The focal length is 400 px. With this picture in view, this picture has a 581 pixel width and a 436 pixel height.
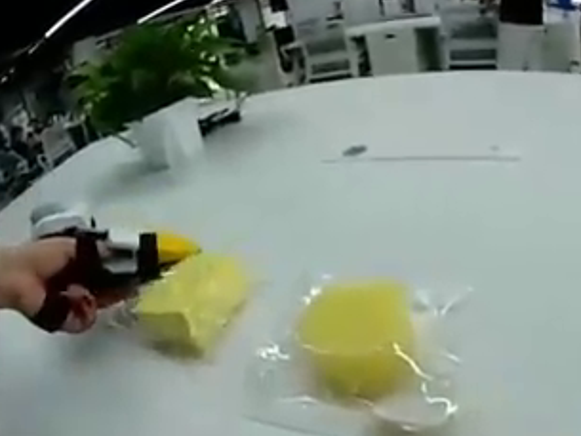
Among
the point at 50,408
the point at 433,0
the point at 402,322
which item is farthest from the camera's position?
the point at 433,0

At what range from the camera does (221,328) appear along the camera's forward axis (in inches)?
13.53

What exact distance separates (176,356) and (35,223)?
223 mm

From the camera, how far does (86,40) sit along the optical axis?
510.1cm

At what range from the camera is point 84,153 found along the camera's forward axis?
1.741 m

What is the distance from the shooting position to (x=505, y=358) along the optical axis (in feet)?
0.742

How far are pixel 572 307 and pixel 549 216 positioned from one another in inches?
5.25

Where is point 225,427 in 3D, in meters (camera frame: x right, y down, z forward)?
(-0.051, 0.143, 0.253)

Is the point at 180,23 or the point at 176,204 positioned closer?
the point at 176,204

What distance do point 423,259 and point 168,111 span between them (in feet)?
2.149

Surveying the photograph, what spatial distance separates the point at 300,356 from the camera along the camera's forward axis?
289 mm

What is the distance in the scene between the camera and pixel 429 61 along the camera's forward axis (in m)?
3.039

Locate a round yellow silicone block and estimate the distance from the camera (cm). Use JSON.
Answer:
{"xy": [357, 337], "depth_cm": 23.8}

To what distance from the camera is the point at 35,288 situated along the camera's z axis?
312mm

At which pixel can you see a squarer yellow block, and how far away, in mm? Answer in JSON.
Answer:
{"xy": [193, 299], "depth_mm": 329}

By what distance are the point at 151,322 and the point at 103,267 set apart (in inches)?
3.32

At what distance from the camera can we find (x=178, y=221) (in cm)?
59.0

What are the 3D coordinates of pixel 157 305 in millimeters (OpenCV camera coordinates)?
(-120, 73, 338)

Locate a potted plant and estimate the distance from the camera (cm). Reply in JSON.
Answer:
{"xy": [153, 73], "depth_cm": 74.6}

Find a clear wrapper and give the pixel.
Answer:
(420,396)

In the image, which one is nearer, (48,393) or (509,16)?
(48,393)
